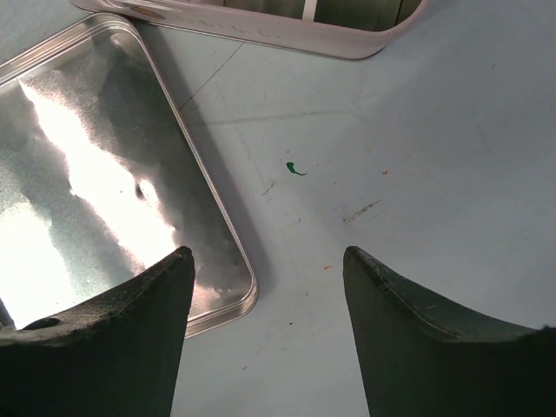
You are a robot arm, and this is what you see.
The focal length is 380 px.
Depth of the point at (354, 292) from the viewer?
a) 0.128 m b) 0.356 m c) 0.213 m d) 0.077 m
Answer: a) 0.128 m
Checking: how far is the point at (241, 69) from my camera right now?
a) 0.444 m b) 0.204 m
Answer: b) 0.204 m
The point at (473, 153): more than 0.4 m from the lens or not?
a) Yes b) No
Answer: b) No
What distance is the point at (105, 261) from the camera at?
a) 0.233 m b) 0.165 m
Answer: a) 0.233 m
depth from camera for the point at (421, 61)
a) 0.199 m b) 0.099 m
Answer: a) 0.199 m
